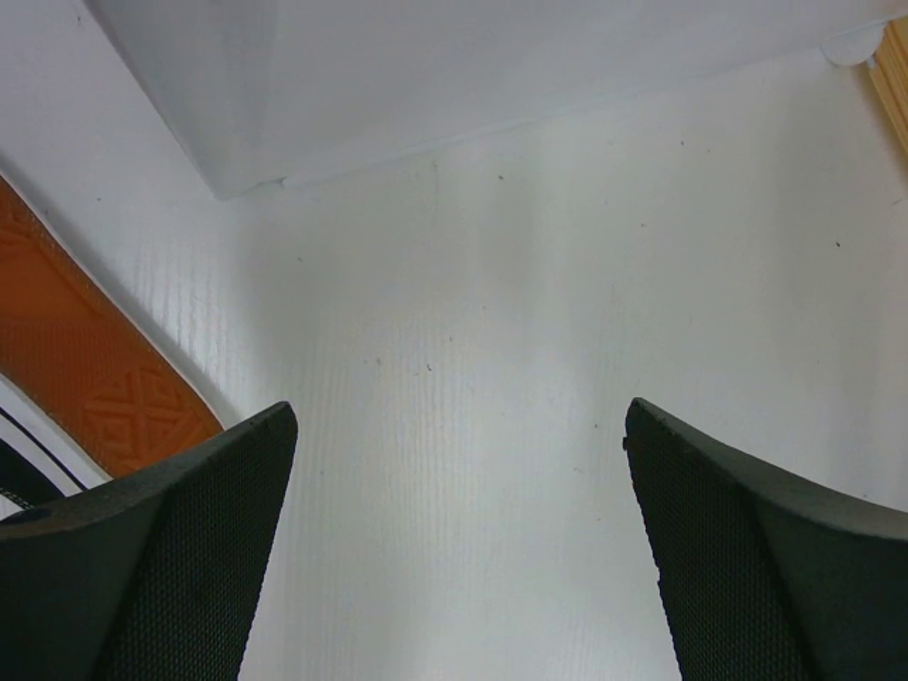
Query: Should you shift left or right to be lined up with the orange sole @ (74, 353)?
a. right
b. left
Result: b.
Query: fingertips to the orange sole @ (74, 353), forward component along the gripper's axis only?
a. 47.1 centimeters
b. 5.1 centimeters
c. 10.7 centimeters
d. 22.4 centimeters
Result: b.
